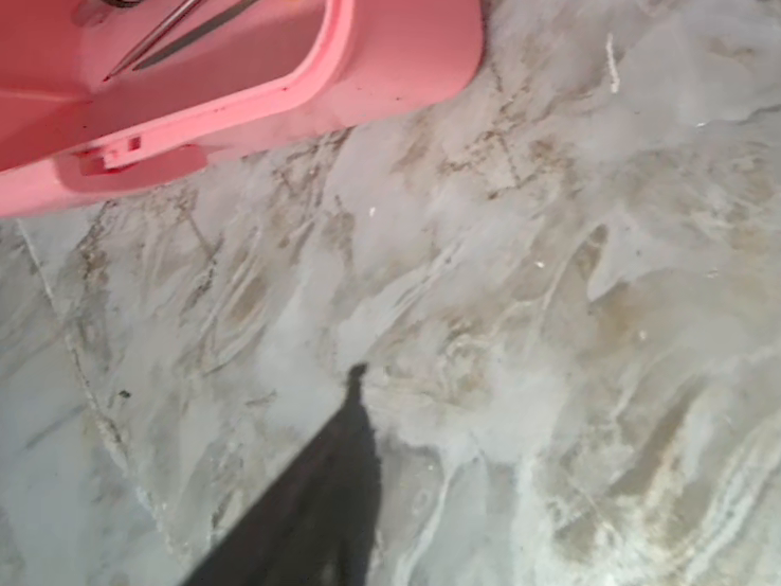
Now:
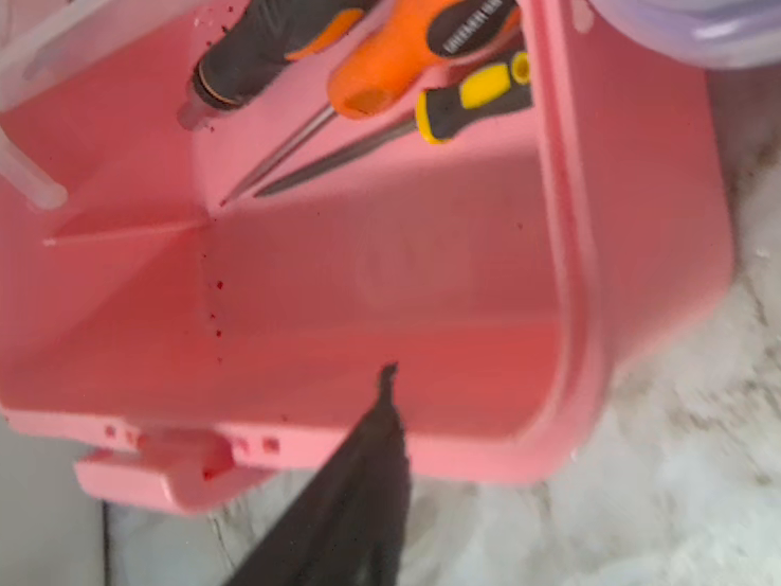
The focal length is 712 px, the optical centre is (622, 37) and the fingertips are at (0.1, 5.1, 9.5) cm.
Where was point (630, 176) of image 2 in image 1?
out of view
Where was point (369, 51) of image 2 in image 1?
out of view
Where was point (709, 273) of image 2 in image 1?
[462, 48]
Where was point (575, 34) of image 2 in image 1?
out of view
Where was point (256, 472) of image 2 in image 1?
[122, 180]
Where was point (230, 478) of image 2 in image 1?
[102, 178]
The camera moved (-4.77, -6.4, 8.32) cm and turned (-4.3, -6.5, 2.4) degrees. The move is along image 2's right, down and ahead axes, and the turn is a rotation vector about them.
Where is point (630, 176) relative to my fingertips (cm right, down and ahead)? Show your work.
In image 1: out of view, so can't triangulate
Estimated depth ≈ 13.4 cm
Right of the camera ≈ 0.1 cm
Down from the camera ≈ 2.4 cm
From the fingertips = (right, down, depth) - fingertips = (0.1, 2.4, 13.4) - (0.1, 5.1, 9.5) = (0.0, -2.7, 3.9) cm
If I closed now, would that point be between the fingertips? no
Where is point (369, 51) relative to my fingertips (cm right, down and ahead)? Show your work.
In image 1: out of view, so can't triangulate
Estimated depth ≈ 22.7 cm
Right of the camera = (x - centre x) · depth / focal length = (369 - 622) · 22.7 / 712 = -8.1 cm
Down from the camera = (y - centre y) · depth / focal length = (51 - 37) · 22.7 / 712 = 0.4 cm
From the fingertips = (right, down, depth) - fingertips = (-8.1, 0.4, 22.7) - (0.1, 5.1, 9.5) = (-8.2, -4.7, 13.2) cm
If I closed now, would that point be between the fingertips? no
